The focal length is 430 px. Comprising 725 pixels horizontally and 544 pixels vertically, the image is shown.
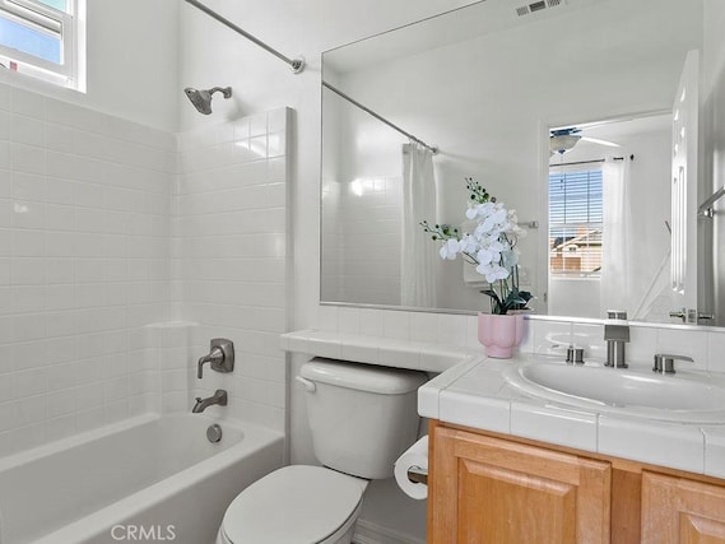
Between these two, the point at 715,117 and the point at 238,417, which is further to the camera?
the point at 238,417

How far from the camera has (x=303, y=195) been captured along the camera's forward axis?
1863 mm

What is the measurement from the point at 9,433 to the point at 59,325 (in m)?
0.43

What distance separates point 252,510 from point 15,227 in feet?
4.64

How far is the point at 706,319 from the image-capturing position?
1133 millimetres

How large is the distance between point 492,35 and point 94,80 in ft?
5.68

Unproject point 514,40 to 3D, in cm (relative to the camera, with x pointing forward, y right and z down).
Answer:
(142, 51, -78)

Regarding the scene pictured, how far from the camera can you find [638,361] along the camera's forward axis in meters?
1.18

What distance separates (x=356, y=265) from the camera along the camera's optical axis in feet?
5.76

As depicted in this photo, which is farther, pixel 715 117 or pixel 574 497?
pixel 715 117

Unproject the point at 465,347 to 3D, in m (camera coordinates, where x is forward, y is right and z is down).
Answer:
(1.45, 0.35, 0.26)

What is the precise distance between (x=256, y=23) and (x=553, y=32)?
1.33 metres

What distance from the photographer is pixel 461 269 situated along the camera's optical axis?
1.51 meters

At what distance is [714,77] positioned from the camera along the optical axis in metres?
1.13

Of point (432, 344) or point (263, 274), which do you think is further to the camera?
point (263, 274)

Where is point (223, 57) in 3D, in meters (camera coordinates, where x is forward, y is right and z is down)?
(2.10, -0.67, -1.04)

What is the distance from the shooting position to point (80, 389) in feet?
6.18

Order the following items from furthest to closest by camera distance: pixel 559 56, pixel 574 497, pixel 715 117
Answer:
pixel 559 56 > pixel 715 117 > pixel 574 497

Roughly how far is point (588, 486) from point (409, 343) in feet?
2.78

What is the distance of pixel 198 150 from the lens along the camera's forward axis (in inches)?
85.8

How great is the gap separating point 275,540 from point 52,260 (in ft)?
4.80

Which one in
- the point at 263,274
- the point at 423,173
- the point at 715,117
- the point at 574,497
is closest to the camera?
the point at 574,497

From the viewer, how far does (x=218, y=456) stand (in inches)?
63.8
